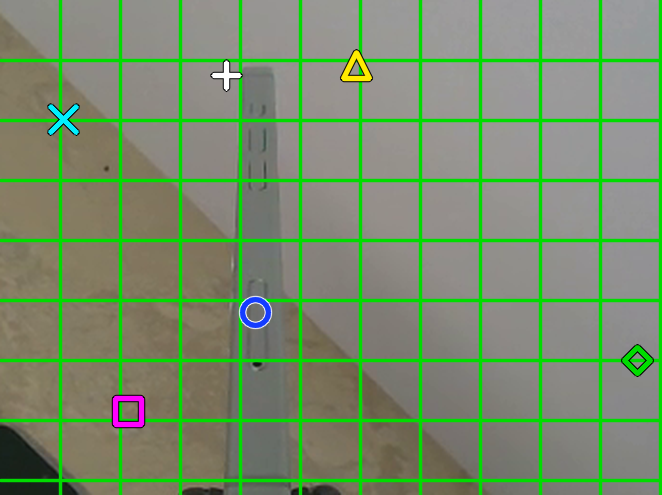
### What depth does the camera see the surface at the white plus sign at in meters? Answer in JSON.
{"result_m": 0.532}

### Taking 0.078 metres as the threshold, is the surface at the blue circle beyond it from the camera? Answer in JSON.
{"result": true}

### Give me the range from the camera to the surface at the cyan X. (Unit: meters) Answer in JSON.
{"result_m": 0.577}

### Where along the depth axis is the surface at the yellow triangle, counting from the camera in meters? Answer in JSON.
{"result_m": 0.482}

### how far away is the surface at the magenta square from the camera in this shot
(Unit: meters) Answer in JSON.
{"result_m": 0.452}

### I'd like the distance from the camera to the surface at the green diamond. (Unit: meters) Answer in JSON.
{"result_m": 0.478}

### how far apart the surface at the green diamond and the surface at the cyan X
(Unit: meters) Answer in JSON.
{"result_m": 0.445}

